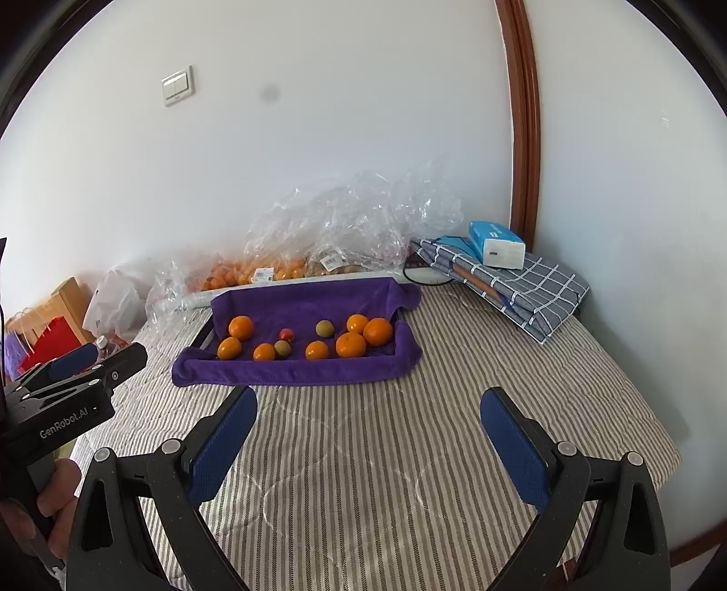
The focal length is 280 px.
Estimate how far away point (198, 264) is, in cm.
53.5
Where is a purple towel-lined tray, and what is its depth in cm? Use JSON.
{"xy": [296, 306], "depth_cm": 49.7}
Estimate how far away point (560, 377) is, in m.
0.308
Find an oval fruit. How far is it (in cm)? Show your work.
Location: (380, 331)
Edges: (368, 342), (389, 321)
Span in pixels = sqrt((389 - 368)**2 + (342 - 321)**2) = 30 px
True span ~ 4.0 cm
Distance = focal length * true span / span in pixels = 280 * 4.0 / 30 = 37.3 cm
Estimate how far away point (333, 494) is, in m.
0.227
